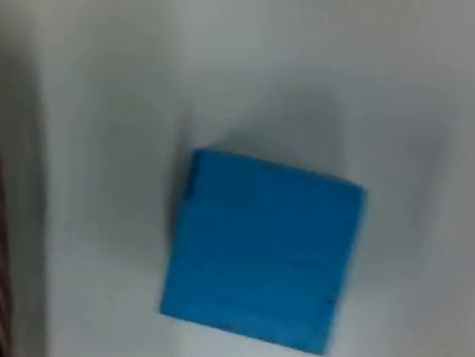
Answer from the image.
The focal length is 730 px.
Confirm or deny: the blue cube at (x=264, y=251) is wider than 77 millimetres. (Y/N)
N

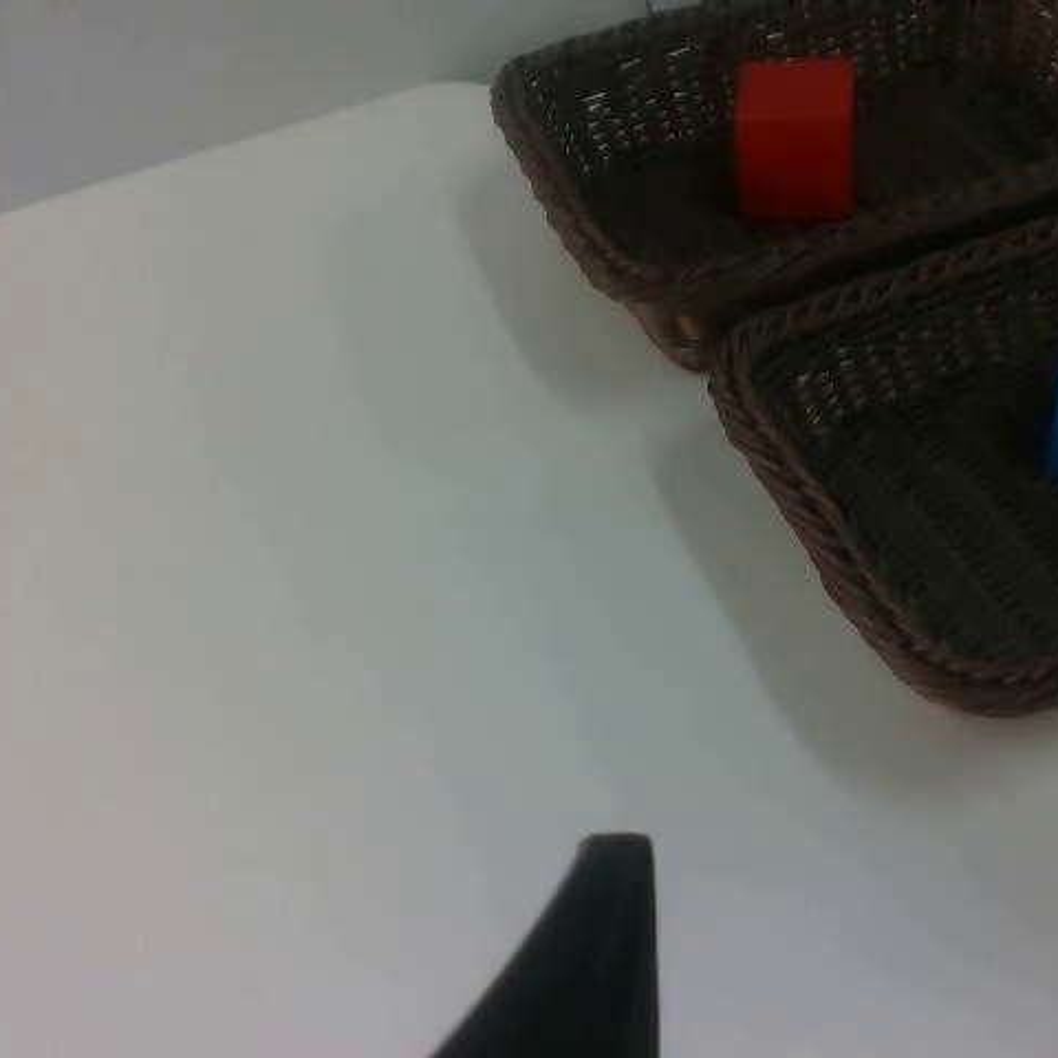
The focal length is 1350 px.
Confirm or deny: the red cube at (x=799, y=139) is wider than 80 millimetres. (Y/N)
N

